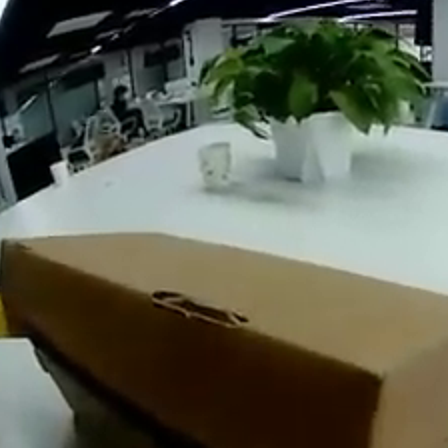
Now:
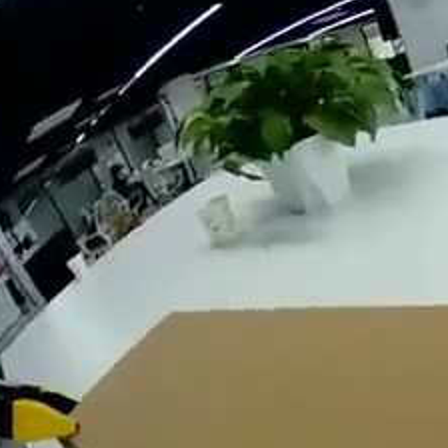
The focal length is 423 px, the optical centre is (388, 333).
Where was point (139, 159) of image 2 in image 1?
[144, 87]
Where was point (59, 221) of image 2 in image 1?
[49, 124]
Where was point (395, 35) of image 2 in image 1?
[427, 41]
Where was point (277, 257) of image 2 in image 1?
[263, 215]
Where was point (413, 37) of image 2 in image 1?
[443, 49]
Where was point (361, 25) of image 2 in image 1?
[398, 22]
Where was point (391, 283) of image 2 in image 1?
[371, 268]
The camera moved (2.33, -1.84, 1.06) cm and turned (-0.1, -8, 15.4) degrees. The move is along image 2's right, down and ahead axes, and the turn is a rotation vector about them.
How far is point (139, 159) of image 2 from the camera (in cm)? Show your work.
Match in image 1: (144, 87)
Lens distortion: too large to triangulate
Depth ≈ 515.7 cm
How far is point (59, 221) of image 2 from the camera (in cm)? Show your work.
Match in image 1: (49, 124)
Lens distortion: too large to triangulate
Depth ≈ 449.4 cm
